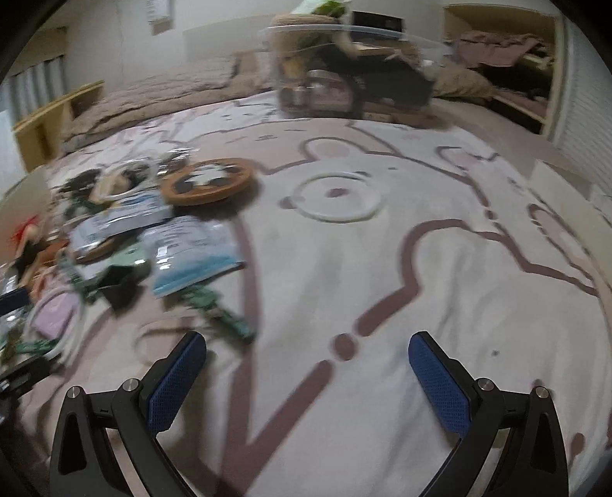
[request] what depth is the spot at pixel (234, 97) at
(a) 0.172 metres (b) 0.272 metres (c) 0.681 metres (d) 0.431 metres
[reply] (c) 0.681 metres
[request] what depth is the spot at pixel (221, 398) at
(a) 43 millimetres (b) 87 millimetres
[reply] (b) 87 millimetres
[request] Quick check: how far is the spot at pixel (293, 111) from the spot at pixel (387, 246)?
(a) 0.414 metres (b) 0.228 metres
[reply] (a) 0.414 metres
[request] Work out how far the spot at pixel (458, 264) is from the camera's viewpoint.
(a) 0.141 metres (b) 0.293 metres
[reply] (a) 0.141 metres
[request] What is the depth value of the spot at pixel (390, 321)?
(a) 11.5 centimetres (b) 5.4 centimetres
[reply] (a) 11.5 centimetres
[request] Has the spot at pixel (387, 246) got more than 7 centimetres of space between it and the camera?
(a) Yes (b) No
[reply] (a) Yes
